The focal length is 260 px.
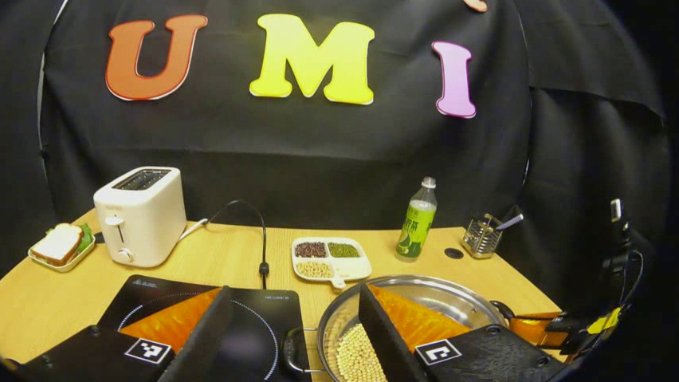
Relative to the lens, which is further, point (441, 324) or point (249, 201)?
point (249, 201)

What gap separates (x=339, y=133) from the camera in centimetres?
69.7

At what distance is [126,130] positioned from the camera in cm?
50.1

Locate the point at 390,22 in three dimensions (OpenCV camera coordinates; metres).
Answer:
(0.184, -0.581, 0.615)

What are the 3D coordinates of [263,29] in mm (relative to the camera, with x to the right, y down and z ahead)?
(-189, -499, 540)

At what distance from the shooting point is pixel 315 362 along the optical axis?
0.234 meters

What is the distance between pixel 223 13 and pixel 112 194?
60.8cm

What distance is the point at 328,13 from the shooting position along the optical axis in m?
0.565

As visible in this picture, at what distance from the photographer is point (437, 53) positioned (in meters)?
0.662

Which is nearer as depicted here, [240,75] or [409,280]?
[409,280]

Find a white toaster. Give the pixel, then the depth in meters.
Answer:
(139, 214), 0.315 meters

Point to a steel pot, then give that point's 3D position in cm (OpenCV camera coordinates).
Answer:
(433, 287), at (15.7, 17.7, 36.9)

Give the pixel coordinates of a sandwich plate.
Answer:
(60, 246)

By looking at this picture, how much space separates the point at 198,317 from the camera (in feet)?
0.323

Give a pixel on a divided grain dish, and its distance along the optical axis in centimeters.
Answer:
(331, 257), 48.3 centimeters

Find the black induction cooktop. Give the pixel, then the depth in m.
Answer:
[249,357], 0.217 m

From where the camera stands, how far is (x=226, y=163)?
2.104ft

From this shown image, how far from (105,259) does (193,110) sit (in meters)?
0.480

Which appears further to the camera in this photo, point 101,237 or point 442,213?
point 442,213

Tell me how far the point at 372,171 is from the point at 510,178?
21.57 inches

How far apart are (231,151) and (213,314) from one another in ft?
1.993

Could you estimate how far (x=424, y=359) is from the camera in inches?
2.70
